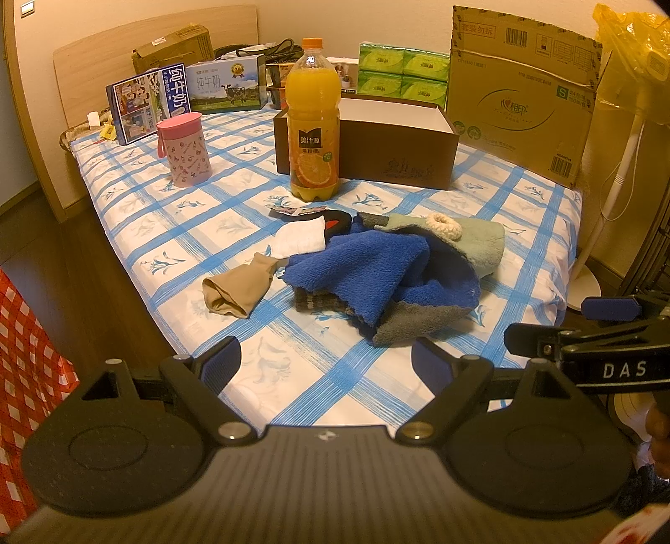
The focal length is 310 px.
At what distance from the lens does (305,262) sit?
0.332 metres

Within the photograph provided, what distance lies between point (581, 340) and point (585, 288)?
4.110ft

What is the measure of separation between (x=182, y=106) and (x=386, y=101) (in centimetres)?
72.2

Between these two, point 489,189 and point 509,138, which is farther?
point 509,138

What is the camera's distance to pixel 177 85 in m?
0.865

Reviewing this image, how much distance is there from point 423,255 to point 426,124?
471 millimetres

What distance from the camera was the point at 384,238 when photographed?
31.5 cm

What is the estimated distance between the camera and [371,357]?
0.304 metres

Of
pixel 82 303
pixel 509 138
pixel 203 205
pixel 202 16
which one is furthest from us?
pixel 202 16

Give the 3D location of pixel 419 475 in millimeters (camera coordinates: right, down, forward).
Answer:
(16, 37, 45)

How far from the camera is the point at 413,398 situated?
0.877ft

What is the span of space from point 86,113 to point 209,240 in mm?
1478

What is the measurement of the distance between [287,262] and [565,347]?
1.095 ft

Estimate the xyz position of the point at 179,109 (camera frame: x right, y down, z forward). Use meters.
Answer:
(-0.525, -0.553, 0.917)

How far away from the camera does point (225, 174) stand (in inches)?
23.79

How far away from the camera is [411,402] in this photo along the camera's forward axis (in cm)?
26.5

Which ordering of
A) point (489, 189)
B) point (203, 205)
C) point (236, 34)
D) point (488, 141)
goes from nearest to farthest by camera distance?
point (203, 205)
point (489, 189)
point (488, 141)
point (236, 34)

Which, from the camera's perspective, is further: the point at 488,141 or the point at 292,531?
the point at 488,141

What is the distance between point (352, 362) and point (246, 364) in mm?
107

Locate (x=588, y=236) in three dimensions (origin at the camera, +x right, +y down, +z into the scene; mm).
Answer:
(1027, -113, 909)

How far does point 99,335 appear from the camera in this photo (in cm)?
92.1

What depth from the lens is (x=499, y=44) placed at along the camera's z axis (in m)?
0.531

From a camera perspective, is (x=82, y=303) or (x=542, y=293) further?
(x=82, y=303)
